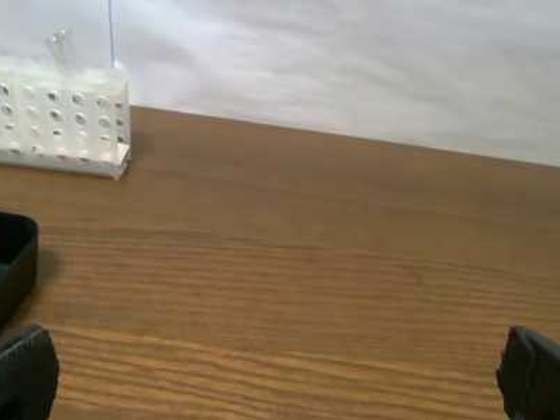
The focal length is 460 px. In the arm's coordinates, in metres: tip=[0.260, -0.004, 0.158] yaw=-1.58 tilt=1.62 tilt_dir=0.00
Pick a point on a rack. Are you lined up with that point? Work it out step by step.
Rack: pixel (21, 116)
Going straight down, the gripper lands: below the picture
Error right in the picture: about -0.253 m
Error up in the picture: about 0.327 m
Picture right, in the arm's axes = (cos(yaw), sin(yaw)) = (cos(-1.58), sin(-1.58)) = (-0.009, -1.000)
Picture up, in the arm's axes = (-sin(yaw), cos(yaw)) = (1.000, -0.009)
Move = error right * picture right + error up * picture up = -0.253 * (-0.009, -1.000) + 0.327 * (1.000, -0.009) = (0.329, 0.250) m
New position = tip + move = (0.260, -0.004) + (0.329, 0.250) = (0.589, 0.246) m
Distance to move = sqrt(0.329^2 + 0.250^2) = 0.413 m
Lined up (within 0.02 m)? 0.413 >= 0.02, so no
